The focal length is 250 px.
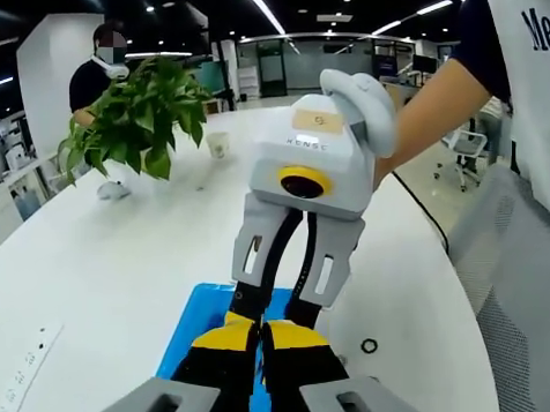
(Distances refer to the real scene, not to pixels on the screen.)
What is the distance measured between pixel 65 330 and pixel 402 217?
59.7 cm

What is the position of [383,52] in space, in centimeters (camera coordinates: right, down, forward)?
(286.3, -398.2, 498.8)

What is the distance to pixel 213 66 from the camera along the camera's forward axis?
4.910 feet

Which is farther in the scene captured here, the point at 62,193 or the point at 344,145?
the point at 62,193

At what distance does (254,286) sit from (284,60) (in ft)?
22.138

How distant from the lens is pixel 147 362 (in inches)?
8.12

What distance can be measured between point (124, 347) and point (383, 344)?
30.3cm

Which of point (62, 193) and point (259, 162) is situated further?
point (62, 193)

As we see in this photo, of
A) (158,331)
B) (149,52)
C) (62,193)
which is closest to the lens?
(158,331)

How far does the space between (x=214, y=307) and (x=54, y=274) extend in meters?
0.374

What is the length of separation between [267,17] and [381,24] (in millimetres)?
2824

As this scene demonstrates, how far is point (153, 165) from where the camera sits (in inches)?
18.14

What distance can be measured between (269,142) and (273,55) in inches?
267.06

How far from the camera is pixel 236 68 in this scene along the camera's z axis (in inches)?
229.80

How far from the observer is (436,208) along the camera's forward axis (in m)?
1.728

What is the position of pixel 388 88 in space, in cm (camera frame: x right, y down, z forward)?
(245.2, -250.7, 437.8)

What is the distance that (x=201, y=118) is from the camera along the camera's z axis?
56.1cm

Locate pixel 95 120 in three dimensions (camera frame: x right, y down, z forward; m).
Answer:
(-0.375, -0.186, 0.391)

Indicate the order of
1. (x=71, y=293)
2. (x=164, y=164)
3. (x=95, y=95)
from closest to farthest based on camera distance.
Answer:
(x=71, y=293) → (x=164, y=164) → (x=95, y=95)

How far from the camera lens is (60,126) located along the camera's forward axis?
2.145 metres

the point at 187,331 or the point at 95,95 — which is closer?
the point at 187,331

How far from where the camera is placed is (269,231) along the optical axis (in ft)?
0.545

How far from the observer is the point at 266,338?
0.102 metres
